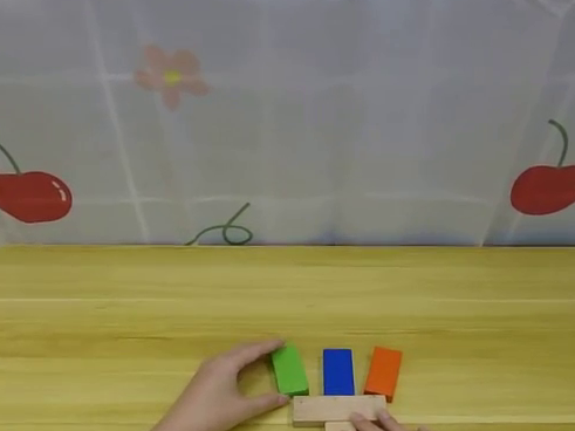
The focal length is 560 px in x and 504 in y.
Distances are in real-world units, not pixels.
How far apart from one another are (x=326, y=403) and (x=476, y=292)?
240 millimetres

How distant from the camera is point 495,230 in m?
0.69

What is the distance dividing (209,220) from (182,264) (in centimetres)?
6.9

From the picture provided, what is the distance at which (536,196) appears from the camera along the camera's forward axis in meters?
0.66

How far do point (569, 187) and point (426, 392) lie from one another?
0.33 m

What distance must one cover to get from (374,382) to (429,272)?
19.2 cm

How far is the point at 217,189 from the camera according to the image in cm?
66.9

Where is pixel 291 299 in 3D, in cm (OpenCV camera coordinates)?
(0.5, 10.8, 63.6)

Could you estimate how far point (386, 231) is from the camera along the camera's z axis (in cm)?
69.9

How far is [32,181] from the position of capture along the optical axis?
666mm

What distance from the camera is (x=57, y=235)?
0.71 m

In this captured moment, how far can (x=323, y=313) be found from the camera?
2.009ft

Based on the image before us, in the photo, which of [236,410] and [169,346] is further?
[169,346]

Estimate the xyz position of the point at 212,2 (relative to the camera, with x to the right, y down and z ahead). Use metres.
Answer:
(-0.065, -0.205, 0.526)

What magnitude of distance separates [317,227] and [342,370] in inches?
8.74

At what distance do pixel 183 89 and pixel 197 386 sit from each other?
0.32m

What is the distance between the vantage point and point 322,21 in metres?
0.53

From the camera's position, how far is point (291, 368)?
21.63 inches

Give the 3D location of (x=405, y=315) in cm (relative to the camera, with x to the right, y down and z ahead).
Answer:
(13.0, 12.3, 60.2)
